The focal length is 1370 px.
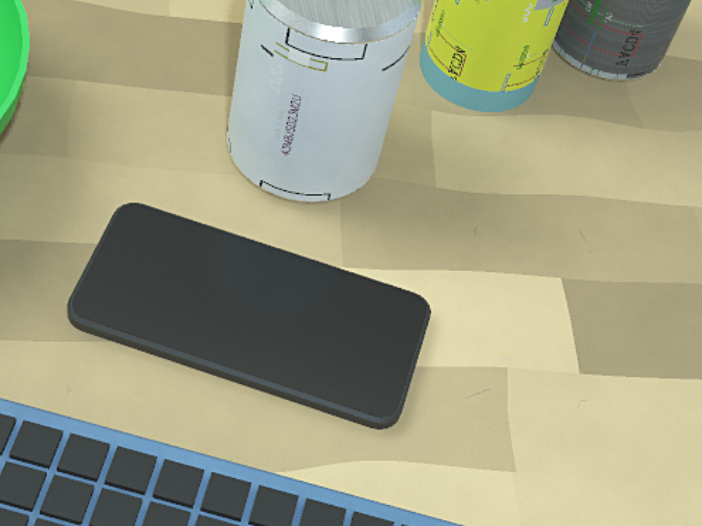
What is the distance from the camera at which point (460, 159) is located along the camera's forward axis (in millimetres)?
677

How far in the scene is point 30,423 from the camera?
1.734ft

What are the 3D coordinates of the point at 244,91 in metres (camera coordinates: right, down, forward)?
(-0.047, -0.076, 0.609)

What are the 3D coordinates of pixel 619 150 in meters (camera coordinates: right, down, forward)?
(0.136, -0.057, 0.700)

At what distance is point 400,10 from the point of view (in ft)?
1.873

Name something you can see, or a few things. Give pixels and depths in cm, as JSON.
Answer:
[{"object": "phone", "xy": [253, 314], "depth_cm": 58.9}, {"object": "can", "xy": [321, 60], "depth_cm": 56.7}]

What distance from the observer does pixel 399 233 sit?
642 millimetres

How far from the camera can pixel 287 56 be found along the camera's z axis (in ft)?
1.875

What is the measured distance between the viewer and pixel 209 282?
1.953 ft

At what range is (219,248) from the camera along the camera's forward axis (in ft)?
1.994

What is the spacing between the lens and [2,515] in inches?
19.82
